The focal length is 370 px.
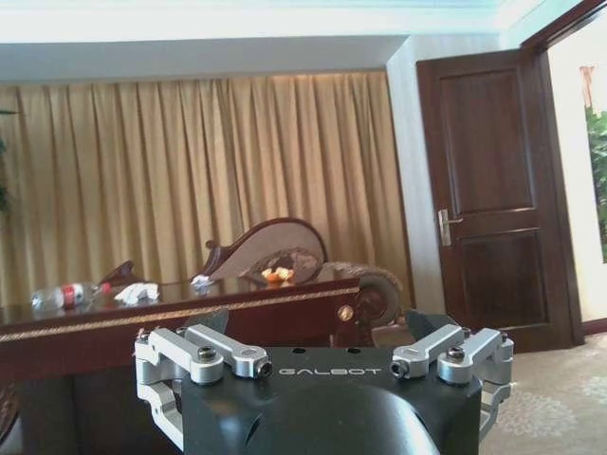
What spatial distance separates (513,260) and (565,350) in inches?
25.78

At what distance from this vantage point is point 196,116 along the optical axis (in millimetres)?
3076

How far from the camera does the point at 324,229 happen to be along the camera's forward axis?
3237 millimetres

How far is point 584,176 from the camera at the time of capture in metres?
2.539

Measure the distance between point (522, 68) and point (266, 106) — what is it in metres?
1.927

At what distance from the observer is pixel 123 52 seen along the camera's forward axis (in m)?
2.398

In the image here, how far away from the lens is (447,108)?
2442 millimetres

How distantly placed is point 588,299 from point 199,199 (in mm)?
2952

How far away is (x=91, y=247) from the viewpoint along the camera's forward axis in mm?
2919

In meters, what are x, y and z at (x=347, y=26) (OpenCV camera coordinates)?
(0.321, -1.367, 2.483)

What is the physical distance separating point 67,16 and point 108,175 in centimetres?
114.6

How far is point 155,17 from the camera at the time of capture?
2.276 metres

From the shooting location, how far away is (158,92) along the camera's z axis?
305.0 cm

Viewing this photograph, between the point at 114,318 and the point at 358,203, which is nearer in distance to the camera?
the point at 114,318

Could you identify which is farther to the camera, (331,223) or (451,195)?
(331,223)

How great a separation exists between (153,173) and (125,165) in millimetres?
228

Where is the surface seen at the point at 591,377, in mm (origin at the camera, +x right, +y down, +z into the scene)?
(1560, 798, 1973)

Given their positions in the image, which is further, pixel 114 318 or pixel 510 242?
pixel 510 242

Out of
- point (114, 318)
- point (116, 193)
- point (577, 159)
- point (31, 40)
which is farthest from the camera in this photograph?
point (116, 193)

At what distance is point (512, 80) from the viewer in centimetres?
243.0

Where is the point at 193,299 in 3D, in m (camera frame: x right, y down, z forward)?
(-0.284, 0.188, 0.995)

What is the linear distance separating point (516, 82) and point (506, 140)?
1.278ft

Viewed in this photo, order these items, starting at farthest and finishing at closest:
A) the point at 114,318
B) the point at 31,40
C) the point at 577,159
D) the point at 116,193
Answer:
the point at 116,193 → the point at 577,159 → the point at 31,40 → the point at 114,318
